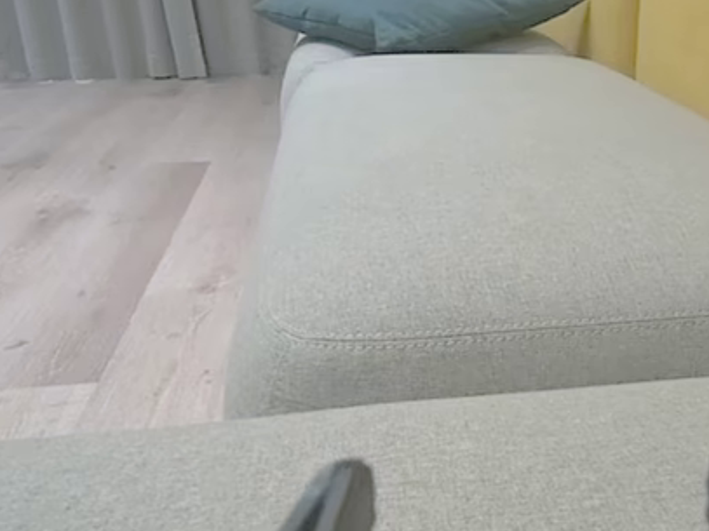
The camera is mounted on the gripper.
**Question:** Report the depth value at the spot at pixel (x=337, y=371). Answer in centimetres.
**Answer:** about 55.0 centimetres

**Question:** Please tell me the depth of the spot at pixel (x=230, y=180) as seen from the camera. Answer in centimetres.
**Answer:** about 223.0 centimetres

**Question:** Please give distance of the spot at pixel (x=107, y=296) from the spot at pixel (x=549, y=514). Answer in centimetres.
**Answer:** about 135.1 centimetres

